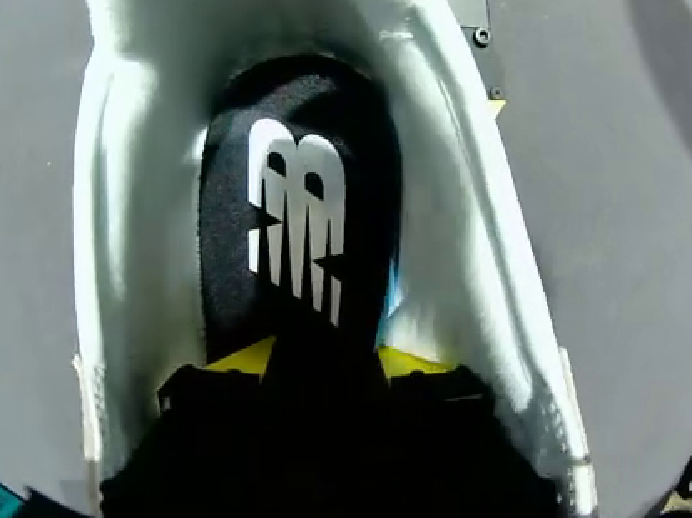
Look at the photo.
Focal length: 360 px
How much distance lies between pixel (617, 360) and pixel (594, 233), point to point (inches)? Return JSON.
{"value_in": 3.1}
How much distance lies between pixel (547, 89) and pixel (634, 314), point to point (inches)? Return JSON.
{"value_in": 5.2}
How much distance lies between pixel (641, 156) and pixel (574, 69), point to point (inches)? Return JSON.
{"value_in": 2.5}
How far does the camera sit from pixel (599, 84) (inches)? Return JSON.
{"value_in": 5.3}
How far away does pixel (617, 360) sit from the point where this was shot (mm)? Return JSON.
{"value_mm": 152}
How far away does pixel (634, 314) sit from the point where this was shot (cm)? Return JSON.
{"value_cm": 14.9}
